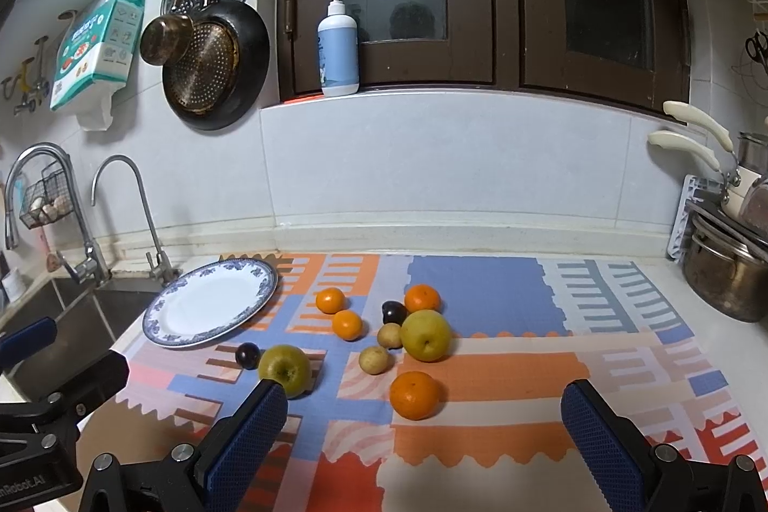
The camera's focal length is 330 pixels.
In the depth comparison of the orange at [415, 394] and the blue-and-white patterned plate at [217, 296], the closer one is the orange.
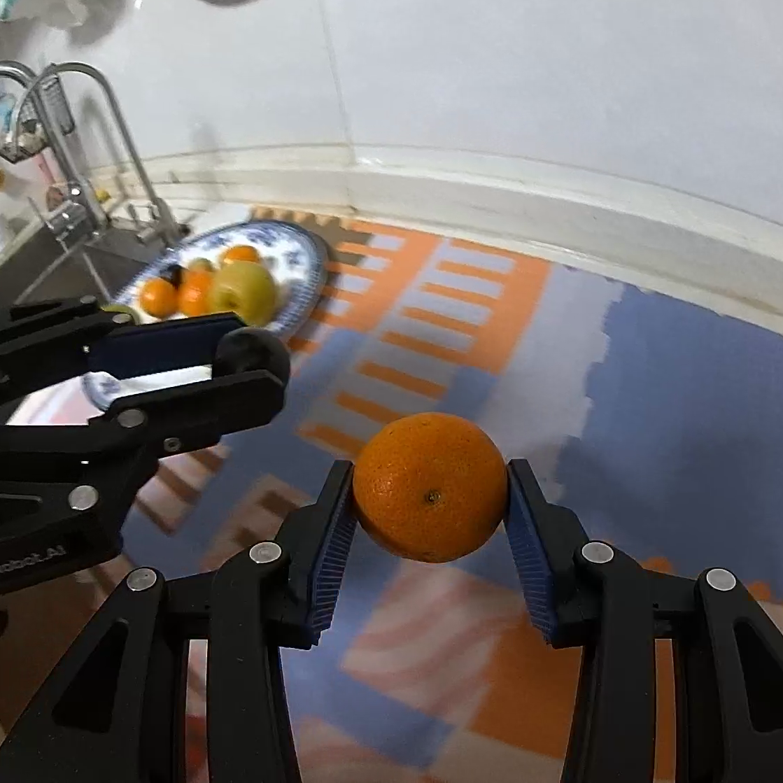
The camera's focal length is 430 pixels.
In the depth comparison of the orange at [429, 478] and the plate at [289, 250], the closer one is the orange.
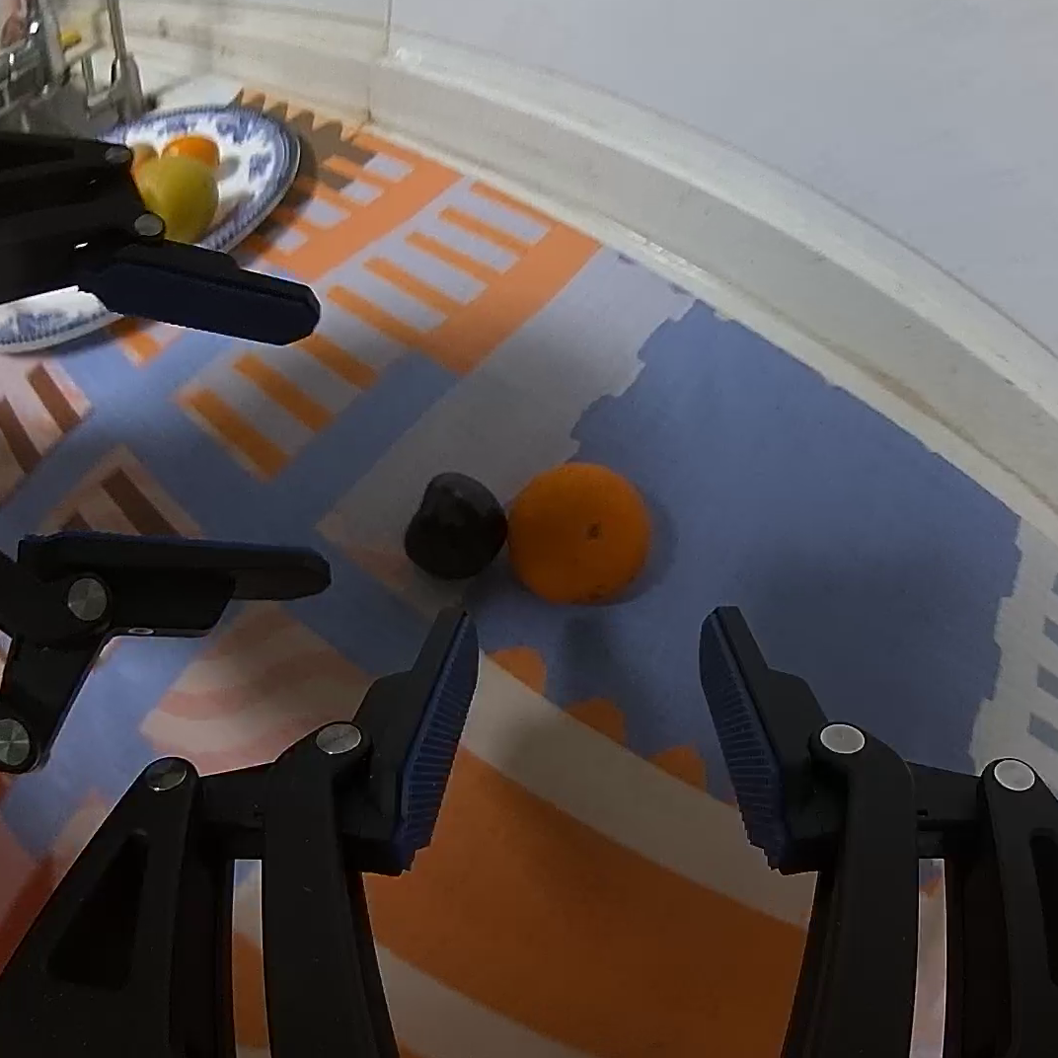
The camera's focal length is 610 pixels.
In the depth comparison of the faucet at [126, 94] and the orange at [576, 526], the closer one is the orange.
